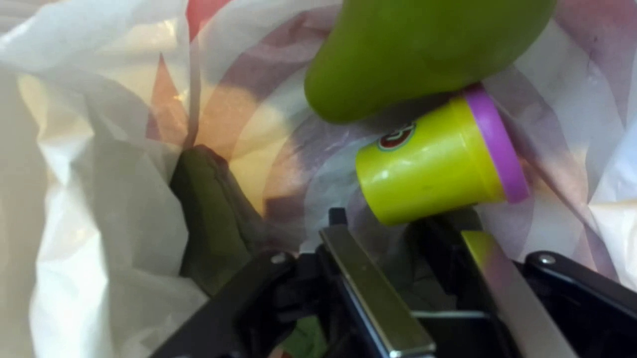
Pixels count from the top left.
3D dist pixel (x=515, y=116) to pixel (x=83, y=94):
17.3 cm
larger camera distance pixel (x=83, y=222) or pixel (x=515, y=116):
Pixel (x=515, y=116)
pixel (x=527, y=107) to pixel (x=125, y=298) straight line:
17.1 cm
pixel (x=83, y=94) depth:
13.3 cm
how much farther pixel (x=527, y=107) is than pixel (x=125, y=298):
3.9 cm
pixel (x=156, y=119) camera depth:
16.6 cm
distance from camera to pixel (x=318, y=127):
18.0 cm
